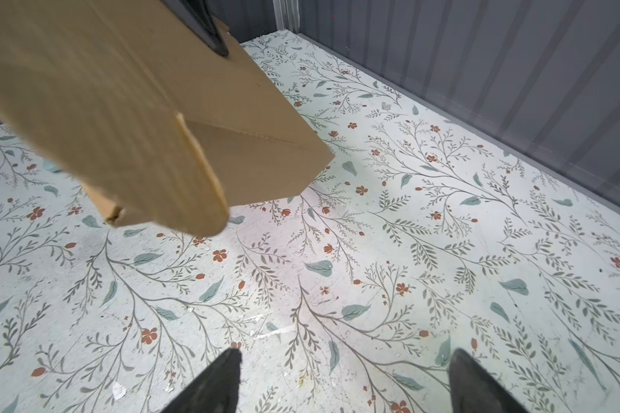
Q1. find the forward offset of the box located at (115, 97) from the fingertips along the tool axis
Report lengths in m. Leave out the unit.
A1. 0.013

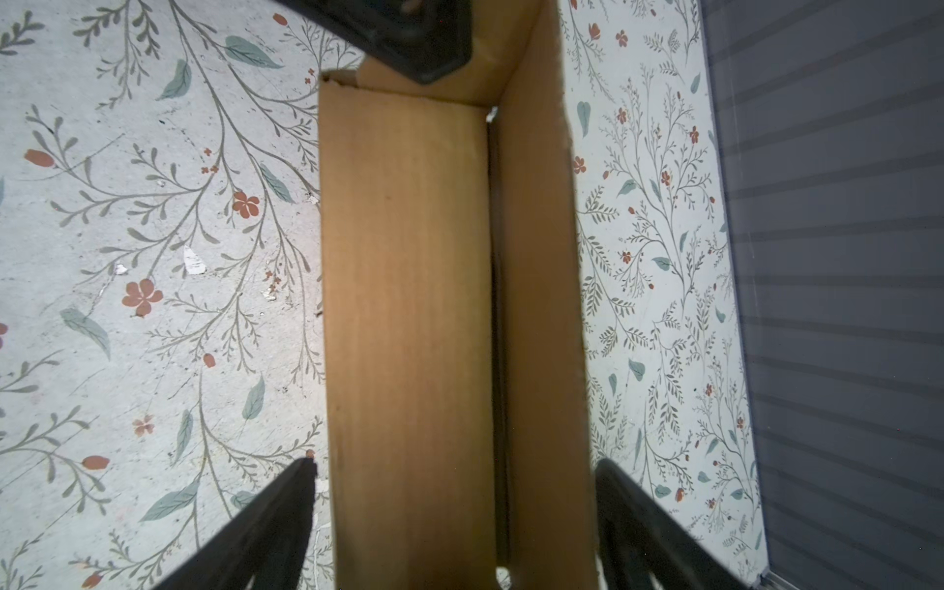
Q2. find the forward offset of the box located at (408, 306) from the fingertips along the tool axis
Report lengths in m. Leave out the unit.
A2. 0.022

